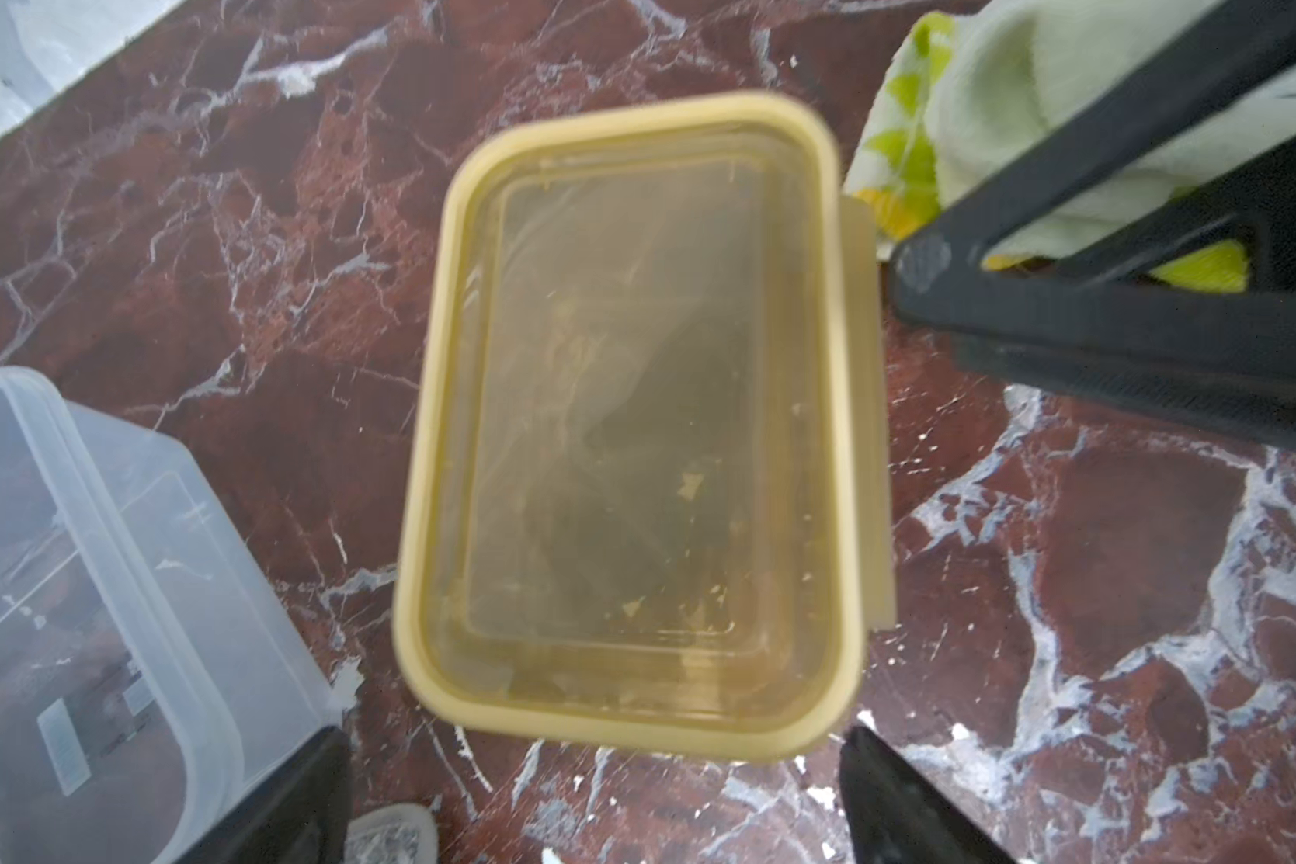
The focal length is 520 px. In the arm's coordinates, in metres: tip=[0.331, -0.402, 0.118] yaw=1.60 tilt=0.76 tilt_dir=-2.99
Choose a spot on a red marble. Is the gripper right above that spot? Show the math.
Red marble: pixel (185, 243)
Going straight down, the gripper lands at: (615, 722)
Offset right in the image ≈ -0.224 m
Offset up in the image ≈ 0.198 m
Image right, in the arm's axes = (cos(yaw), sin(yaw)) = (cos(1.60), sin(1.60)) = (-0.029, 1.000)
Image up, in the arm's axes = (-sin(yaw), cos(yaw)) = (-1.000, -0.029)
Move = offset right · image right + offset up · image up = -0.224 · (-0.029, 1.000) + 0.198 · (-1.000, -0.029) = (-0.192, -0.230) m
Goal = tip + move = (0.331, -0.402) + (-0.192, -0.230) = (0.139, -0.632) m
Length of the move = √((-0.192)² + (-0.230)²) = 0.300 m
Lined up (within 0.02 m)? 0.300 ≥ 0.02, so no
